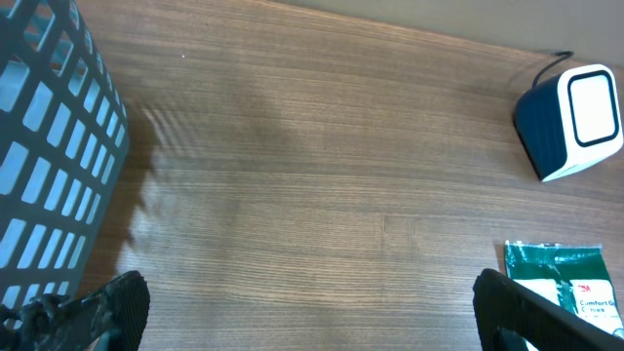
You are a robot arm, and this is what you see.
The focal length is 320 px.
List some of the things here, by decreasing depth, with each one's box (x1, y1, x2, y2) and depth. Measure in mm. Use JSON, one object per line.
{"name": "green plastic packet", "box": [505, 241, 624, 338], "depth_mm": 366}
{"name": "blue and white speaker", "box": [515, 64, 623, 181], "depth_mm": 358}

